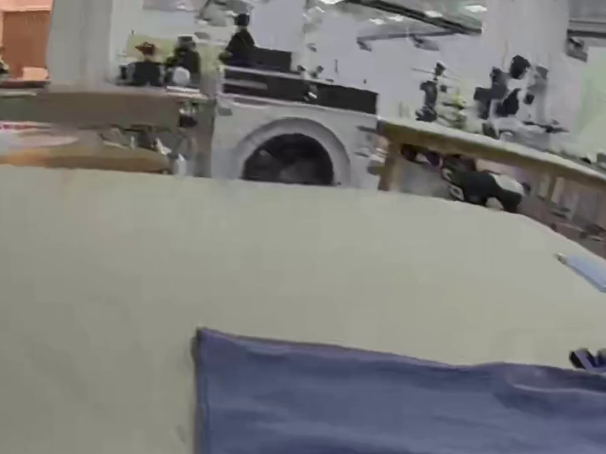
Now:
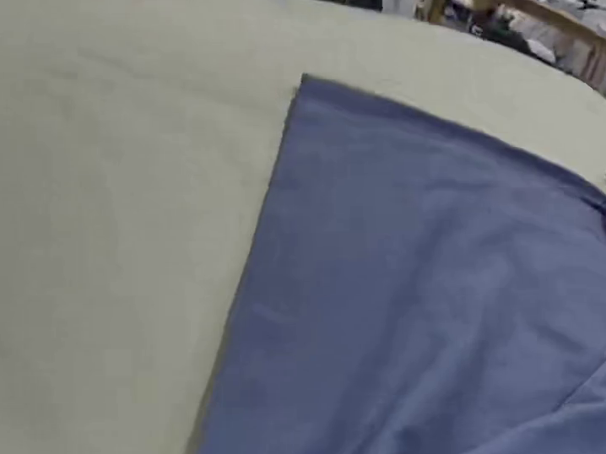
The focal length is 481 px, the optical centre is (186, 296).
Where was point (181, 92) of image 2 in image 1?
[55, 317]
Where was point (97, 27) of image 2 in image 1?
[19, 239]
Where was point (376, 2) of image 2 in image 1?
[327, 174]
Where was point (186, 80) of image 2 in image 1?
[67, 303]
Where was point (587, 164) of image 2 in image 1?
[493, 327]
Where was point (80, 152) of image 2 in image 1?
out of view
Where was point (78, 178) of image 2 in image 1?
out of view
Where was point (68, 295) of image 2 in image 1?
out of view
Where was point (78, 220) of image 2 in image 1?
out of view
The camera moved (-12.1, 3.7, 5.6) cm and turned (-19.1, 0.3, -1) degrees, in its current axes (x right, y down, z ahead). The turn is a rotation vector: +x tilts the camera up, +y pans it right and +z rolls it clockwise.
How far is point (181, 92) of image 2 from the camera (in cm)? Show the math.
In image 1: (55, 317)
Lens distortion: too large to triangulate
Depth ≈ 37.2 cm
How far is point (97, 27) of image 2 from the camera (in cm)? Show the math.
In image 1: (19, 239)
Lens distortion: too large to triangulate
Depth ≈ 50.6 cm
